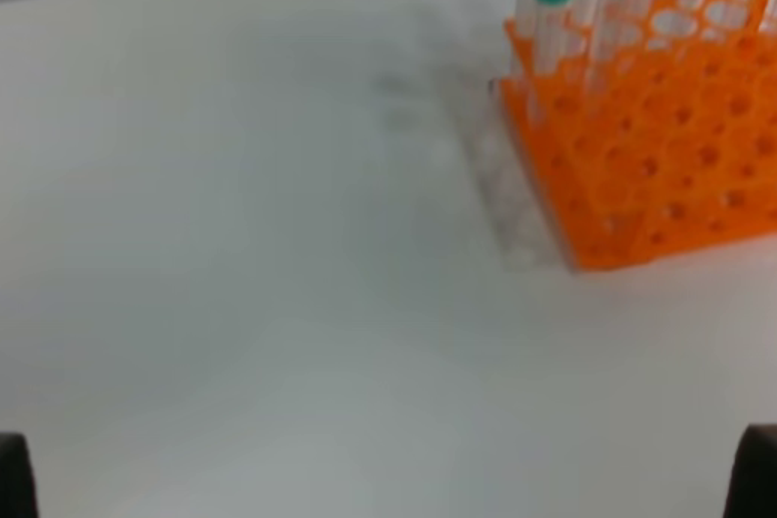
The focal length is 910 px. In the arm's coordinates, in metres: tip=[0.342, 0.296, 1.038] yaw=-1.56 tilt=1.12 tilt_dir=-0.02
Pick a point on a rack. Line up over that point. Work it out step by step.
Rack: at (681, 130)
Going straight down, the gripper lands: below the image
Error right in the image ≈ 0.179 m
Error up in the image ≈ 0.310 m
Image right, in the arm's axes = (cos(yaw), sin(yaw)) = (cos(-1.56), sin(-1.56)) = (0.011, -1.000)
Image up, in the arm's axes = (-sin(yaw), cos(yaw)) = (1.000, 0.011)
Move = error right × image right + error up × image up = 0.179 × (0.011, -1.000) + 0.310 × (1.000, 0.011) = (0.312, -0.176) m
Target = tip + move = (0.342, 0.296) + (0.312, -0.176) = (0.654, 0.120) m
Length of the move = √(0.312² + (-0.176)²) = 0.358 m
Lined up before moving (within 0.02 m)? 0.358 ≥ 0.02, so no
